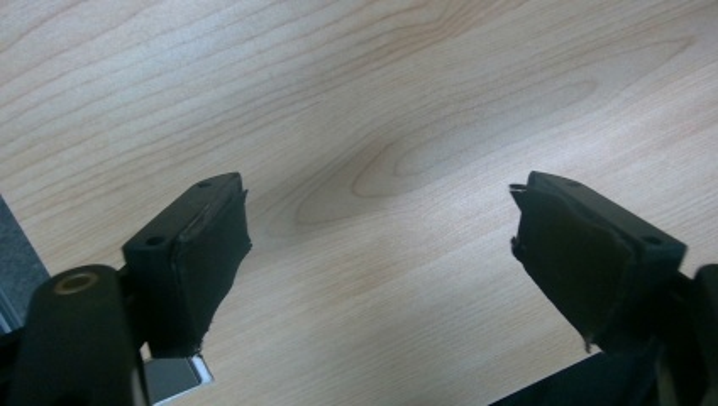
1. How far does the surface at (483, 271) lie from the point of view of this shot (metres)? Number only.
0.181
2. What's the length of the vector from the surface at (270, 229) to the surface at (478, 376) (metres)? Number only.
0.129
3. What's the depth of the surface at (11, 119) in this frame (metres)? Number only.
0.164
